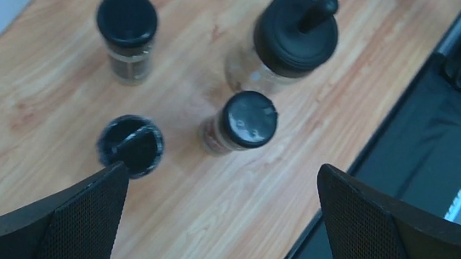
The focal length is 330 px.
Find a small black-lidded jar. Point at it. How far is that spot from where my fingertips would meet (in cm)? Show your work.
Where the fingertips would meet: pixel (221, 174), depth ~ 14.9 cm
Small black-lidded jar: pixel (127, 18), depth ~ 21.8 cm
Ahead = object depth - fingertip depth = 21.8 - 14.9 = 6.9 cm
Right of the fingertips ~ -6.3 cm
Down from the fingertips ~ -9.4 cm
Distance = sqrt(ahead**2 + right**2 + down**2) = sqrt(6.9**2 + (-6.3)**2 + (-9.4)**2) = 13.3 cm
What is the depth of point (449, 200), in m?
0.381
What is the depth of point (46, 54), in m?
0.302
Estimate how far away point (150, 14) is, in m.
0.223
